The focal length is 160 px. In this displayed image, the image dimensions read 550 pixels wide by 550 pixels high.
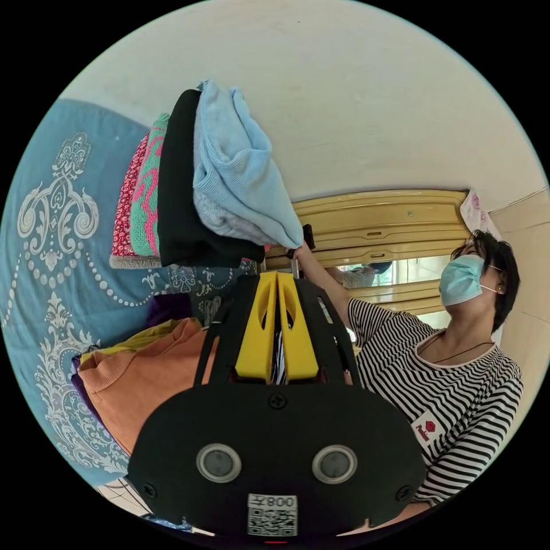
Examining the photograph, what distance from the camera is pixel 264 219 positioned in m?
0.30

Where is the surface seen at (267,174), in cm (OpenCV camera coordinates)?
(-1.9, -19.1, 25.5)

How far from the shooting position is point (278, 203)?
1.041 feet

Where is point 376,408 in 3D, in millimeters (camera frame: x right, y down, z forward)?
(36, 47, 41)

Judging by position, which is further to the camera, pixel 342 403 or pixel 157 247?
pixel 157 247

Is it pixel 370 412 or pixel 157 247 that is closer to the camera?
pixel 370 412

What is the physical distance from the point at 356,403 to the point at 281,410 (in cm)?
2.7

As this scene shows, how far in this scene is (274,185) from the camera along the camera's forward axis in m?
0.29

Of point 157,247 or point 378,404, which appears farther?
point 157,247

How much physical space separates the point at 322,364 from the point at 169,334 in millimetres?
396

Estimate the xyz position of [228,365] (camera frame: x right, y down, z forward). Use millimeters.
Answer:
(-22, 37, 63)

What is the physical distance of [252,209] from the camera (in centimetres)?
26.0

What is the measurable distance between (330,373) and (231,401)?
4.2 cm

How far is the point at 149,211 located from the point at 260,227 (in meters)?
0.26

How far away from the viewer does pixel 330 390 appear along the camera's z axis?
0.162 ft

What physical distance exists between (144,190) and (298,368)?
0.44 meters

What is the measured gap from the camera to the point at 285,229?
0.40 metres

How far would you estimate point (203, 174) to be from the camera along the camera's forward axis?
0.18m

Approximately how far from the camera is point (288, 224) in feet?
1.30

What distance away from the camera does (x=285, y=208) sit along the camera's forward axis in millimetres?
354

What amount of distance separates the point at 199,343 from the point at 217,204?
295 millimetres
